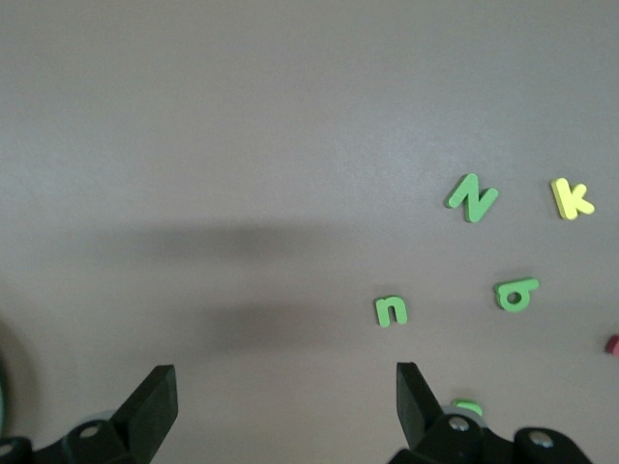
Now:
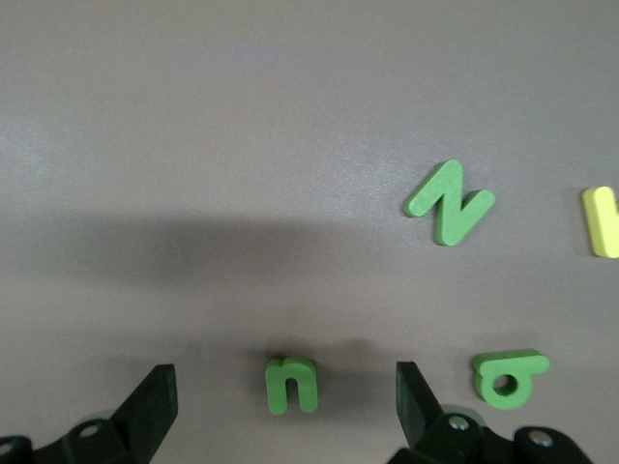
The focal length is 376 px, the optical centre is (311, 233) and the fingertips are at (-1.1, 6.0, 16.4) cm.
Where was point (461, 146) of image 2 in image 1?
[476, 163]
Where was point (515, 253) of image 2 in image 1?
[514, 222]
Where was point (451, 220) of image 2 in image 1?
[473, 208]
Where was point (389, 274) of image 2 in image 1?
[440, 242]
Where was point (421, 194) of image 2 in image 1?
[454, 195]
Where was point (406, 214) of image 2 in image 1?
[447, 206]
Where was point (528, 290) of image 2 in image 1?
[523, 242]
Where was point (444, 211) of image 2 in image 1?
[469, 203]
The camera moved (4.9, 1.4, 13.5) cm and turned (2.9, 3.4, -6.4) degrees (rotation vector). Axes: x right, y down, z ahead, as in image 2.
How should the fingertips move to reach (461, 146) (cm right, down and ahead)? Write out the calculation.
In image 1: (476, 163)
Lens distortion: small
Without the rotation = (476, 163) rotated by (-2.9, -3.4, 6.4) degrees = (455, 201)
Parallax in y = 201 − 146 = 55 px
Pixels from centre = 201 − 233 = -32 px
Depth = (focal length × move down − pixels from centre × move ahead) ÷ parallax = (376 × 1.4 − (-32) × 13.5) ÷ 55 = (526.4 − (-432)) ÷ 55 = 958.4 ÷ 55 = 17.4 cm
Right of the camera = (x − centre x) × depth ÷ focal length = (461 − 311) × 17.4 ÷ 376 = 6.9 cm
Down from the camera = (y − centre y) × depth ÷ focal length = (146 − 233) × 17.4 ÷ 376 = -4.0 cm
From the fingertips = (right, down, depth) − fingertips = (6.9, -4.0, 17.4) − (-1.1, 6.0, 16.4) = (8.0, -10.0, 1.0) cm
If I closed now, would that point be between the fingertips? no
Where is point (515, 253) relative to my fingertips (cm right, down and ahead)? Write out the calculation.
In image 1: (514, 222)
Lens distortion: small, but the shift is too small to rely on once the turn is undone
Depth by eye ≈ 17.8 cm
Right of the camera ≈ 9.8 cm
Down from the camera ≈ 1.0 cm
From the fingertips = (right, down, depth) − fingertips = (9.8, 1.0, 17.8) − (-1.1, 6.0, 16.4) = (10.9, -5.0, 1.4) cm
If I closed now, would that point be between the fingertips? no
